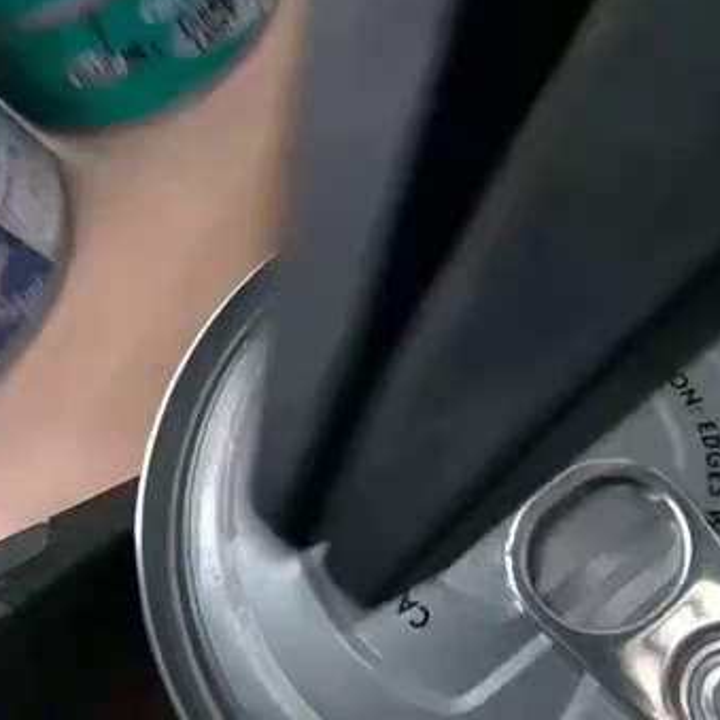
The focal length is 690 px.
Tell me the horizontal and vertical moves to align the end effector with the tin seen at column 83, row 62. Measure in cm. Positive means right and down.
[-9.4, -6.3]

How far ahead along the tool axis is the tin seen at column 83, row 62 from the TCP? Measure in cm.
6.8

